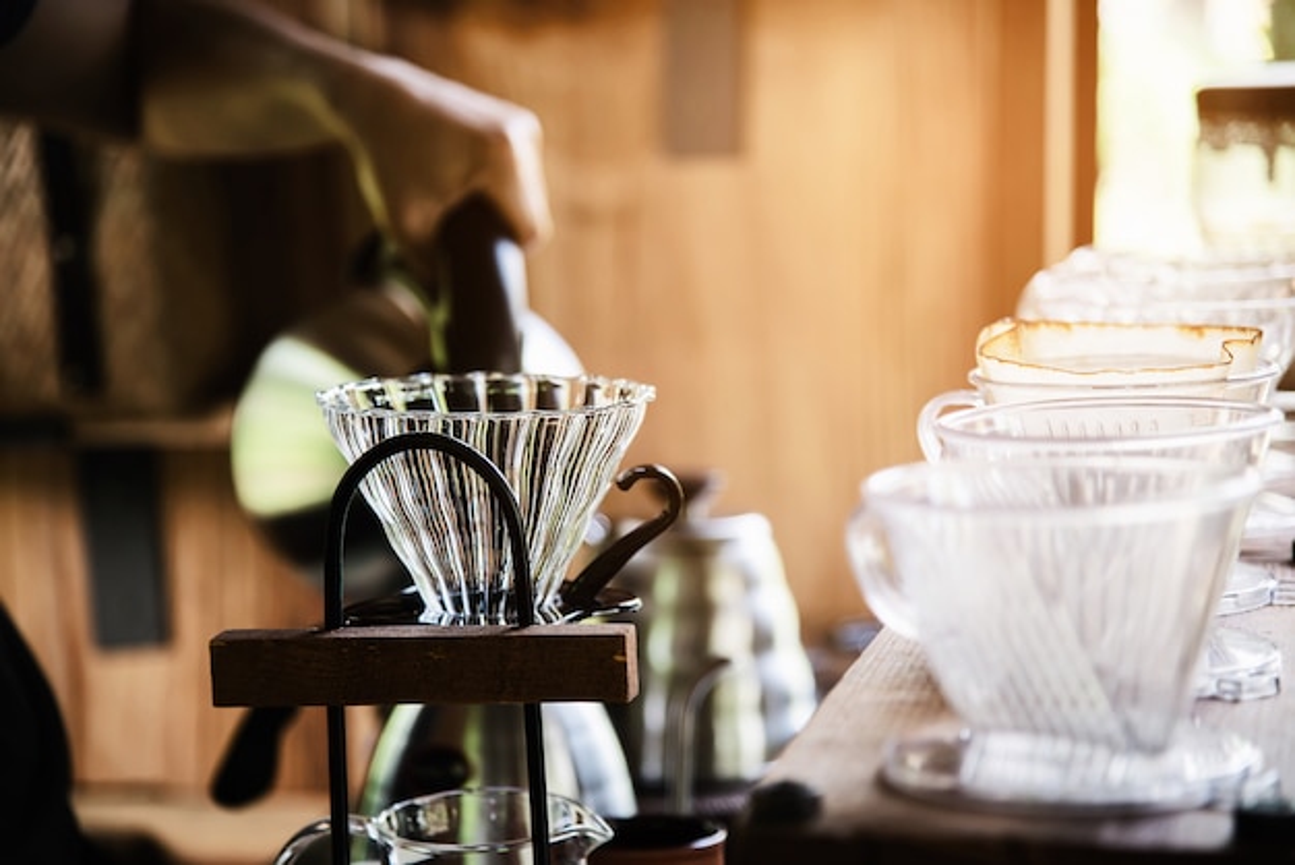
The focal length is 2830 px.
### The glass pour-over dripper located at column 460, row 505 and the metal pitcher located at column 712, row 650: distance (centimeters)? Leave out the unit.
70

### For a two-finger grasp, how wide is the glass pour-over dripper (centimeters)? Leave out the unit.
10

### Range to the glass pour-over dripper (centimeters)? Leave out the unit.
88

